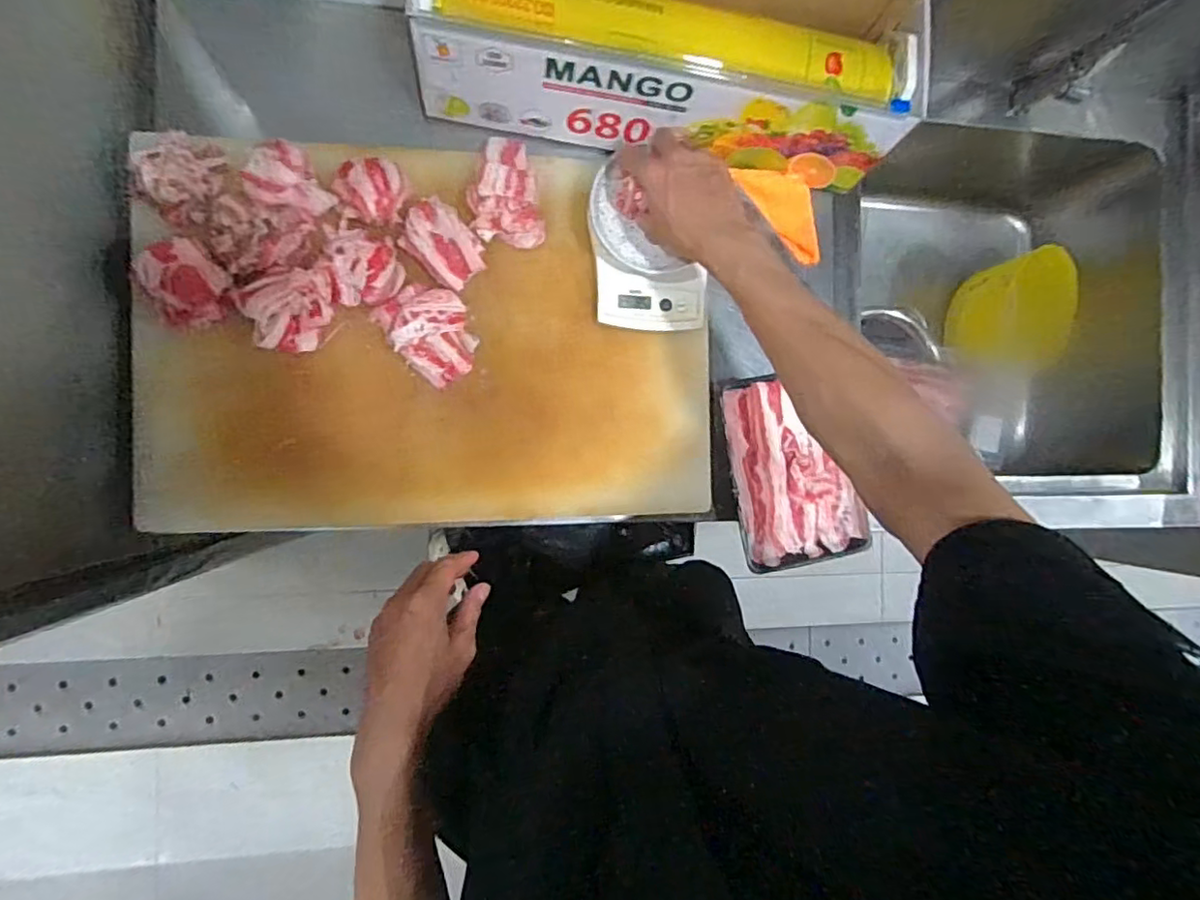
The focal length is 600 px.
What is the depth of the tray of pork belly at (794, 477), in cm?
70.4
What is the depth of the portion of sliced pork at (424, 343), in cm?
62.0
